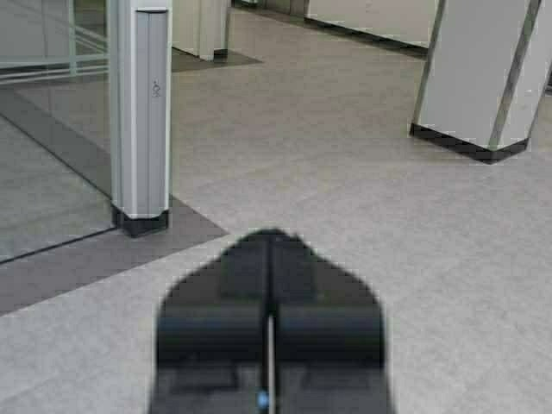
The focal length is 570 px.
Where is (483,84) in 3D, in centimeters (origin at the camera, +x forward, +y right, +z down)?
(355.4, 127.5, -86.8)

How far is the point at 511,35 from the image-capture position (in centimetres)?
336.0

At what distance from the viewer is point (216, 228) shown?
251.5 cm

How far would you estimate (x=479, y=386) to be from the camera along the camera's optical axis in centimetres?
180.1

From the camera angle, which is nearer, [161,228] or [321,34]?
[161,228]

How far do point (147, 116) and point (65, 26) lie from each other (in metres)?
0.421

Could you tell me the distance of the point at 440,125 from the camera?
3.827 m

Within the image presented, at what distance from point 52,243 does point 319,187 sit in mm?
1378

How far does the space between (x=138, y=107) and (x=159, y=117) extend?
0.111 m

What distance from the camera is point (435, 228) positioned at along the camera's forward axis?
274.7 cm

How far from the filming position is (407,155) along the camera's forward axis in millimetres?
3586

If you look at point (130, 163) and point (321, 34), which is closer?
point (130, 163)

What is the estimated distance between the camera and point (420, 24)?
21.776 feet

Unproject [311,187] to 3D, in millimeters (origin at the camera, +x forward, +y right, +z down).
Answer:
(3005, 178, -190)

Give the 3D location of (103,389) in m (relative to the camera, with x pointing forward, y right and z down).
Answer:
(1.626, -0.493, 0.471)

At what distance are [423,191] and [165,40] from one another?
1705 millimetres

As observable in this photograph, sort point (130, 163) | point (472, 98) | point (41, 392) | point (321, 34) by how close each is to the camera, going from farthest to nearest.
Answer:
point (321, 34)
point (472, 98)
point (130, 163)
point (41, 392)

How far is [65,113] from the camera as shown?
206.1 cm

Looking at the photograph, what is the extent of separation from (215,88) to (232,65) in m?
0.814

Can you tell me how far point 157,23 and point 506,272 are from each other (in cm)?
173.4

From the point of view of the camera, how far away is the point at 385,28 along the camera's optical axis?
6.964 m

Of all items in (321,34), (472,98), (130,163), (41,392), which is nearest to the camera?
(41,392)
